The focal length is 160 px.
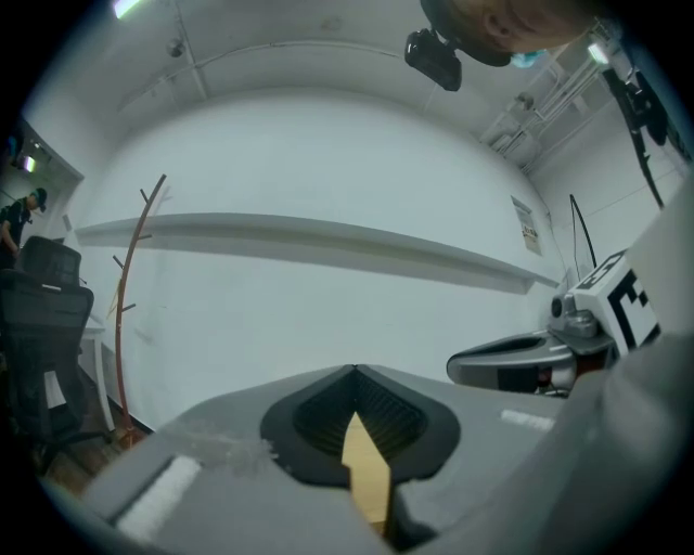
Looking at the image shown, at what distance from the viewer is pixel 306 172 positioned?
0.71 metres

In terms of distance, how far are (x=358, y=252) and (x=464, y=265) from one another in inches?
28.51

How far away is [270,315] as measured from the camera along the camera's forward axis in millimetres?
703

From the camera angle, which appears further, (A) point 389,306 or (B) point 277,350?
(A) point 389,306

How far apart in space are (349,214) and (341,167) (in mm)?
301

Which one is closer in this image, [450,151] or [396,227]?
[396,227]

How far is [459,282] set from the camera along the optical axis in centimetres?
91.5

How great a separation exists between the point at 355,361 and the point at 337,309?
10.26 inches

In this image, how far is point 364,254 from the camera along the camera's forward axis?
0.84 metres

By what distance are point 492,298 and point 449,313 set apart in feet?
1.49

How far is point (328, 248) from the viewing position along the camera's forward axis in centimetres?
81.5

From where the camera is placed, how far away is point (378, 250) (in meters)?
0.86

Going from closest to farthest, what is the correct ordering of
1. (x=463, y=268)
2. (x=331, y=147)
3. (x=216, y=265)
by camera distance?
(x=216, y=265) < (x=331, y=147) < (x=463, y=268)

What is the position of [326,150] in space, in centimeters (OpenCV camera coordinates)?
(-12.6, -72.3, 77.1)

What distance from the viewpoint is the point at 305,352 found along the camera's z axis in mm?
695

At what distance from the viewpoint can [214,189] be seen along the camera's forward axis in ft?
2.05

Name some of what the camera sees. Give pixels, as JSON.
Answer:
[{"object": "table", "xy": [367, 477]}]

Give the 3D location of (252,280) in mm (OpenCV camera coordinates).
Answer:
(-469, 5, 721)
